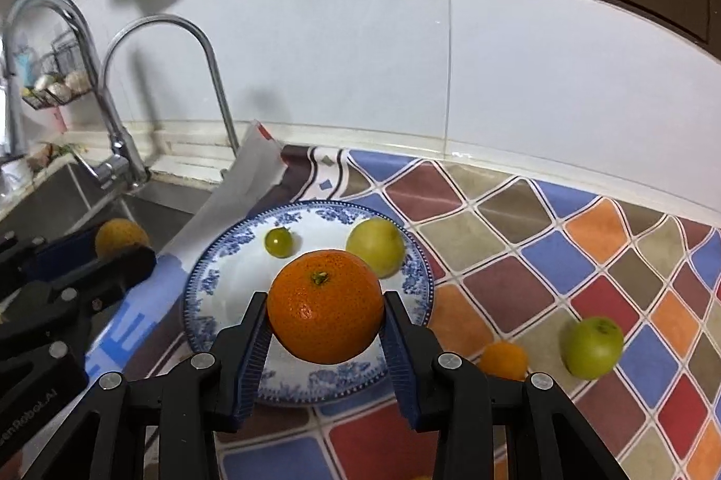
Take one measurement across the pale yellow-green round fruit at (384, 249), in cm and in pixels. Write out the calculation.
Real size ~ 5.1 cm
Opposite edges: (356, 225), (402, 264)
Apparent size = sqrt((402 - 356)**2 + (264 - 225)**2) = 60 px
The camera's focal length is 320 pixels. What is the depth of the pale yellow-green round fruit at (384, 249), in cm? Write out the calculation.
Distance = focal length * real size / apparent size = 320 * 5.1 / 60 = 27.2 cm
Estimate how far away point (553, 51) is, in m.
0.224
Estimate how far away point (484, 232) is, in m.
0.306
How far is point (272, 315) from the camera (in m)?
0.106
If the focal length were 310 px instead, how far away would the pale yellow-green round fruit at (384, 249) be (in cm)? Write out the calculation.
Distance = focal length * real size / apparent size = 310 * 5.1 / 60 = 26.4 cm
